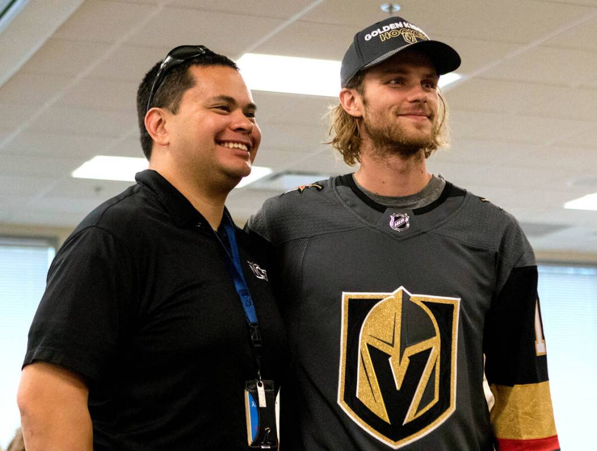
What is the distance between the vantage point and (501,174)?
26.8ft

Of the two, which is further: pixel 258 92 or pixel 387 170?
pixel 258 92

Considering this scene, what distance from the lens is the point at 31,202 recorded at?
934cm

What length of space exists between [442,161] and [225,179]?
5.92 meters

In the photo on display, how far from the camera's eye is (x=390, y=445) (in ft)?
6.50

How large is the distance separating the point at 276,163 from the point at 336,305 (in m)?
5.69

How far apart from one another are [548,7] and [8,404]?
773 centimetres

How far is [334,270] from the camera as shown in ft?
6.89

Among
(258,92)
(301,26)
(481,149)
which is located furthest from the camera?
(481,149)

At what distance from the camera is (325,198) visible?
87.7 inches

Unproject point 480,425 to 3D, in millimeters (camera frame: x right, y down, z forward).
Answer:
(407, 448, 2090)

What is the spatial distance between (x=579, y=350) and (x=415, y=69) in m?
10.9

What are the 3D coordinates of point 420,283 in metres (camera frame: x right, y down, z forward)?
(0.27, 0.13, 2.06)

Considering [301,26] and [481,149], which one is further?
[481,149]

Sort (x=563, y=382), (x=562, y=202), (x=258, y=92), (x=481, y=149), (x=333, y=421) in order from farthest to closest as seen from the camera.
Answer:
1. (x=563, y=382)
2. (x=562, y=202)
3. (x=481, y=149)
4. (x=258, y=92)
5. (x=333, y=421)

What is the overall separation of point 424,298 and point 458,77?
372 centimetres

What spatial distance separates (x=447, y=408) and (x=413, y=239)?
38 centimetres

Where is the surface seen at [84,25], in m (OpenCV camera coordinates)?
(-1.10, -1.03, 4.81)

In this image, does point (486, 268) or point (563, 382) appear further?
point (563, 382)

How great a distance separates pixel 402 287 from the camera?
205 cm

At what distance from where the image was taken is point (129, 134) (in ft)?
22.6

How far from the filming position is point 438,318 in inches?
80.7

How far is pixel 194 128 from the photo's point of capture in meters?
1.98
